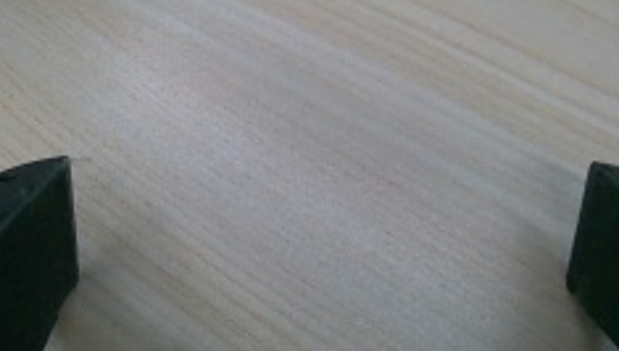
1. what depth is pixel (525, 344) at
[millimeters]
Estimated at 100 mm.
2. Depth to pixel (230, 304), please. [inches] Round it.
4 in.
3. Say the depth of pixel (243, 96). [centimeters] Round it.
12 cm.
